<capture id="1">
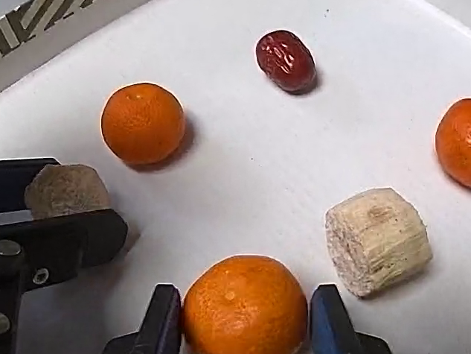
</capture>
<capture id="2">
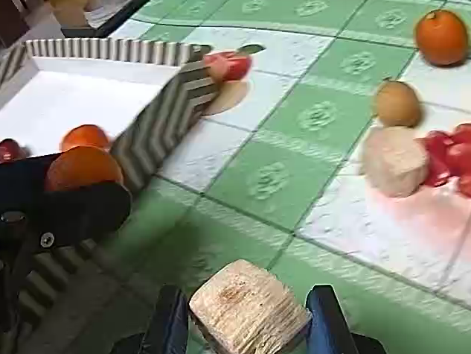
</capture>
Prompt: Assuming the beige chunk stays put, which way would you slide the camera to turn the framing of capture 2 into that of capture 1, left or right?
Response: left

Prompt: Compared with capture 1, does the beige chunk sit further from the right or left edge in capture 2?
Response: right

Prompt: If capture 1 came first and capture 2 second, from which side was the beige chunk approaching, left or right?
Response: right

